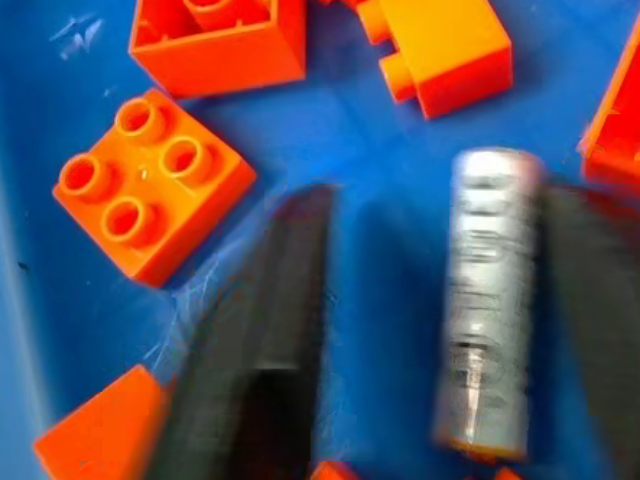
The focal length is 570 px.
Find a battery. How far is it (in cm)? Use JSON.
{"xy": [486, 298], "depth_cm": 9.1}
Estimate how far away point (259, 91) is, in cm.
12.9
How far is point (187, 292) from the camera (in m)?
0.112
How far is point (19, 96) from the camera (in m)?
0.144
